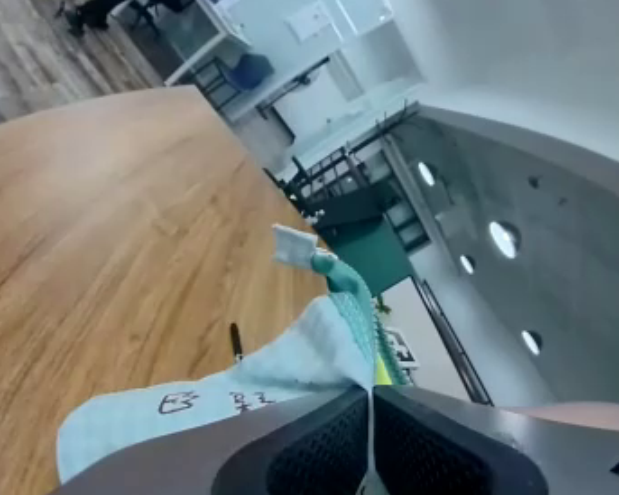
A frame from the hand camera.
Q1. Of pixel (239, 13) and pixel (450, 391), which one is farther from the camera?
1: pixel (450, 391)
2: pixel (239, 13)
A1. 2

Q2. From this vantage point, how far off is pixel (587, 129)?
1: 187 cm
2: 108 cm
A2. 2

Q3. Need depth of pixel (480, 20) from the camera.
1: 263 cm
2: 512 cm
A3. 1

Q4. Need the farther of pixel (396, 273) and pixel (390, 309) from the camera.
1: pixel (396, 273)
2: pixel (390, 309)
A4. 1

